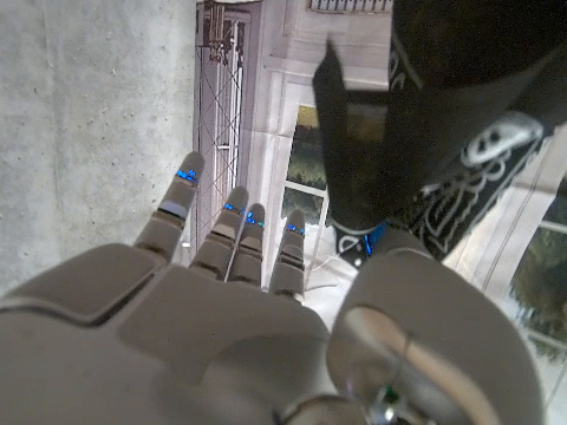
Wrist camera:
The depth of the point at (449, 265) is 39.3 cm.
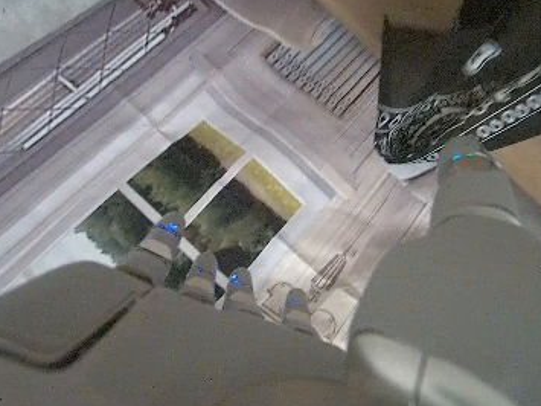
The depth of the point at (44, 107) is 42.0 cm.
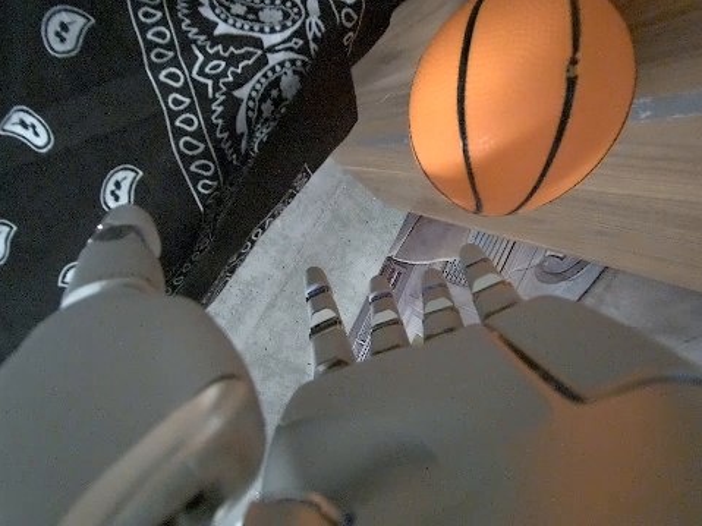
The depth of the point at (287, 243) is 84.8 cm.
